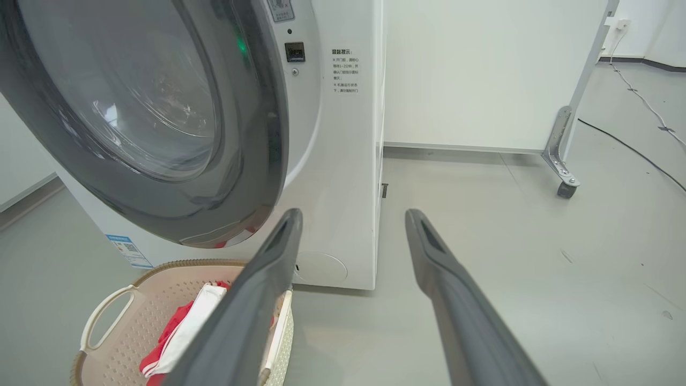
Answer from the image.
Question: Is pixel 610,66 in front of the white washing machine at 343,161, as seen from the camera?
Answer: No.

Question: Is the castered metal leg at 560,161 nearer than 40cm to the camera or not?
Answer: No.

Question: Can you tell how far the white panel at 482,81 is from the camera, in cm? Just the number.
Answer: 77.5

Question: If I'm looking through this camera, how far away is pixel 554,368, in cm? Just the number.
Answer: 41.7

